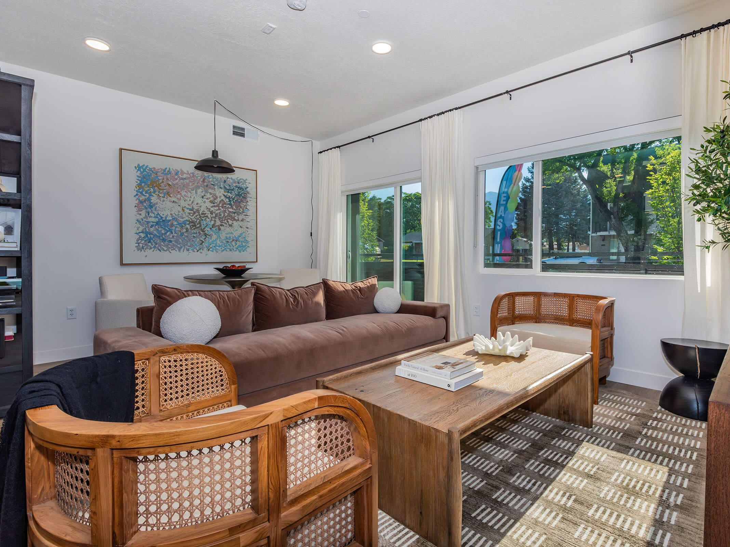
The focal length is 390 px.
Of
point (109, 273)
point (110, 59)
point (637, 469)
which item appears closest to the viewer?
point (637, 469)

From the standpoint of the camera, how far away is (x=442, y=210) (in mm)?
4157

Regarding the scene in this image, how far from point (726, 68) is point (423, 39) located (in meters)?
2.04

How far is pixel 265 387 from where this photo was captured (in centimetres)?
228

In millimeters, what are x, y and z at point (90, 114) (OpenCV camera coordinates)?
(-2695, -1565, 4017)

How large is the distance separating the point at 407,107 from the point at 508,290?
240 cm

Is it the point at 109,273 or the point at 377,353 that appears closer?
the point at 377,353

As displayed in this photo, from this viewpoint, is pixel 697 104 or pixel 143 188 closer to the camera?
pixel 697 104

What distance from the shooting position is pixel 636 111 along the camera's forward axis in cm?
291

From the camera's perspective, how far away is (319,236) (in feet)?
18.5

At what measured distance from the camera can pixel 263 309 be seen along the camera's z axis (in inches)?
115

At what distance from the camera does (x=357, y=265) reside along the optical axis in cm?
559

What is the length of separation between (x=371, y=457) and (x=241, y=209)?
4.59 meters

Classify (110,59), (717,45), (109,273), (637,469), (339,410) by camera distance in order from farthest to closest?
(109,273) → (110,59) → (717,45) → (637,469) → (339,410)

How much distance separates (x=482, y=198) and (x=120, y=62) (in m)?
3.54

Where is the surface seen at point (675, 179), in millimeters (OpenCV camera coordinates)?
(2305, -694, 2820)

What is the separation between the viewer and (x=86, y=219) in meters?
4.02

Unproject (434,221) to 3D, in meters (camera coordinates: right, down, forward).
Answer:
(0.76, -0.56, 4.24)

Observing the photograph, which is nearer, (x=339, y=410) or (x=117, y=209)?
(x=339, y=410)

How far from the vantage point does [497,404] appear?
1476mm

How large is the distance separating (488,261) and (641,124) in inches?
67.1

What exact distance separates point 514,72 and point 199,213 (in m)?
3.69

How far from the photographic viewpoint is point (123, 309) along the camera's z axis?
11.7ft
